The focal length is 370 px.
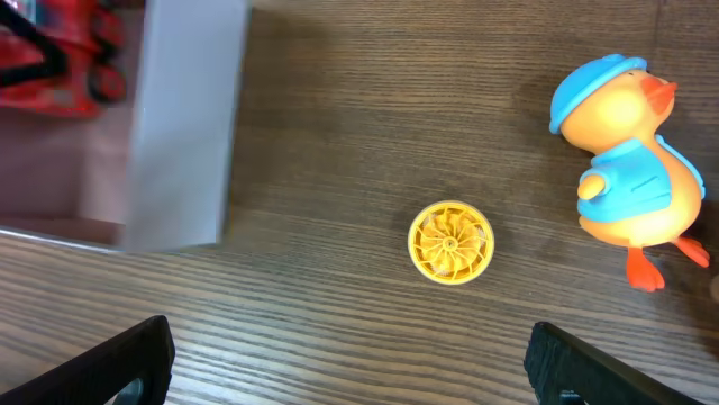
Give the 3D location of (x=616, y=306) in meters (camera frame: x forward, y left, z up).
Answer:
(0.221, -0.160, -0.065)

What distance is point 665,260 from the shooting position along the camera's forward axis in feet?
0.710

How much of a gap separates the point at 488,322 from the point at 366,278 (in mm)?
85

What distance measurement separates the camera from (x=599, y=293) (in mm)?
224

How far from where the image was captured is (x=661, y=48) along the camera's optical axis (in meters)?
0.221

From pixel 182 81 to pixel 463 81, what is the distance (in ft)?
0.605

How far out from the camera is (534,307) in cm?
23.2

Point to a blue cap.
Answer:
(586, 86)

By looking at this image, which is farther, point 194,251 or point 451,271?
point 194,251

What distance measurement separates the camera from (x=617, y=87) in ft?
0.606

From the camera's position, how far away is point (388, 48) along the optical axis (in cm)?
26.1

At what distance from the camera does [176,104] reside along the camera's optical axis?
0.750ft

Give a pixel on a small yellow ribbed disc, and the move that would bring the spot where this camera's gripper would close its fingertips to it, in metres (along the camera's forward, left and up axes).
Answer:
[449,241], offset (0.127, -0.057, 0.011)

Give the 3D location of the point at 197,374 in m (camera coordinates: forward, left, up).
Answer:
(0.285, 0.125, -0.136)

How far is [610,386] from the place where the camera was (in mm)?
65

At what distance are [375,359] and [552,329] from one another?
0.619 feet

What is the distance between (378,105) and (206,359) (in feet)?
0.771

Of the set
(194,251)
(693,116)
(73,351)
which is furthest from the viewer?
(73,351)

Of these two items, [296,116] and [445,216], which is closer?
[445,216]
